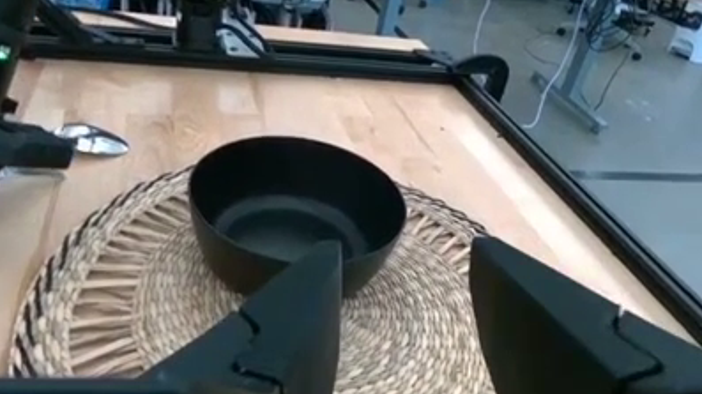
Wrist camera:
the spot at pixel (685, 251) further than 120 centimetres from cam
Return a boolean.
true
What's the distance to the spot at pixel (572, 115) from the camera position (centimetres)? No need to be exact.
313 centimetres
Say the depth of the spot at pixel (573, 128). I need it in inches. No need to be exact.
118 inches
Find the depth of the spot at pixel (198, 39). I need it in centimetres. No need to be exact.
71 centimetres
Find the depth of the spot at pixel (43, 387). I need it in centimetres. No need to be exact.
3 centimetres
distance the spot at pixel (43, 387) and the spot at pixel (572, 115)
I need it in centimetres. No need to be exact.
337 centimetres
